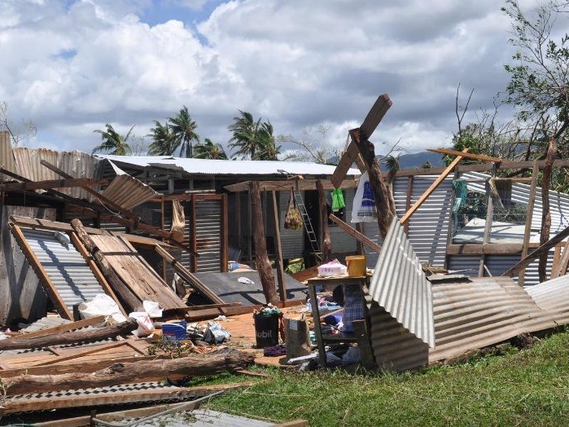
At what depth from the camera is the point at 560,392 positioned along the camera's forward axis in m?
6.12

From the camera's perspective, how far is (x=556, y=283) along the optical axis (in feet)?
34.1

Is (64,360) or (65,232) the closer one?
(64,360)

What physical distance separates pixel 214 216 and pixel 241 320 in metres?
5.61

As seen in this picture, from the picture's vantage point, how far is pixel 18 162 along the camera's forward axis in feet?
45.6

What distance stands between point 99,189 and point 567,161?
31.3 feet

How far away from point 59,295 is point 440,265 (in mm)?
7096

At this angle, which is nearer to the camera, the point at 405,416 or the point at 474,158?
the point at 405,416

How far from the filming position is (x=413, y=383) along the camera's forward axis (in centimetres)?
704

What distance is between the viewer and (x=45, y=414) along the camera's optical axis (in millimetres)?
6792

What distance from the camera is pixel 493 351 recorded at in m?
8.43

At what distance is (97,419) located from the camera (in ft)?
21.4

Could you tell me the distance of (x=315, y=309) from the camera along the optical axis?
27.5ft

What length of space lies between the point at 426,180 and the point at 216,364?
8030 mm

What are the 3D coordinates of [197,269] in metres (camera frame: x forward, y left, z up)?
(17.46, 2.04, -1.31)

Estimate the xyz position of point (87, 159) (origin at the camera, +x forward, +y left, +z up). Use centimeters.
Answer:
(1597, 421, 116)

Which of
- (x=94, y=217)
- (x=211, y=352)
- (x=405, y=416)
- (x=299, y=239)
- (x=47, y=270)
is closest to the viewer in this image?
(x=405, y=416)

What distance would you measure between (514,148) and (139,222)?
11935mm

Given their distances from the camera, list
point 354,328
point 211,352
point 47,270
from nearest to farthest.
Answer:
1. point 354,328
2. point 211,352
3. point 47,270

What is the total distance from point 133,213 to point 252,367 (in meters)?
7.34

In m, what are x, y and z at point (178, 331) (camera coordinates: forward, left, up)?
(10.21, 1.45, -1.61)

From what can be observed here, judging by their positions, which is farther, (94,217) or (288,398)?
(94,217)

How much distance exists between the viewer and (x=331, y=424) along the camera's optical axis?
19.7 ft
